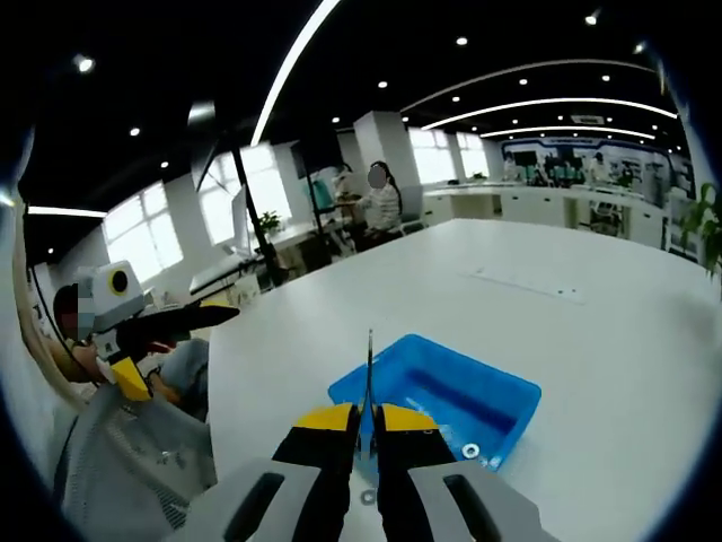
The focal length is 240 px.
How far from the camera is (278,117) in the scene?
9.699 feet

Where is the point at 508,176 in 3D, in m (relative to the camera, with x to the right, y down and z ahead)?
(3.335, -2.599, 4.319)

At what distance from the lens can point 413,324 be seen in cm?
38.3

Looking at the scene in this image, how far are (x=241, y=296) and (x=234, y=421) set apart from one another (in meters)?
0.432

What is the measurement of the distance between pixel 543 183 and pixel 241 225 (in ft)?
18.264

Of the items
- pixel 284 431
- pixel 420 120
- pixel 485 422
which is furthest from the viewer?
pixel 420 120

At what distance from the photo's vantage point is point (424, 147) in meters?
4.618

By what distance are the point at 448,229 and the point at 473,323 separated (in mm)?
699

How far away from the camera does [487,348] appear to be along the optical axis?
0.284 meters

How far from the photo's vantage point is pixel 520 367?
0.234 meters

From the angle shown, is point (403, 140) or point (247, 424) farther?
point (403, 140)

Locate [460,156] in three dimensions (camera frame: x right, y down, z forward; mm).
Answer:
(2544, -3490, 5185)

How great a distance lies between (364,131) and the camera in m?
3.513

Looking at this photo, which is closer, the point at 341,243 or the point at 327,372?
the point at 327,372

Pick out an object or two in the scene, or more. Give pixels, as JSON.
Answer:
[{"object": "tweezers", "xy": [369, 364]}]

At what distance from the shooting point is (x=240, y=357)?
399 mm

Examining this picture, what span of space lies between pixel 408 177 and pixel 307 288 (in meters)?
3.811

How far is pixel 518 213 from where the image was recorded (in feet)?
6.856
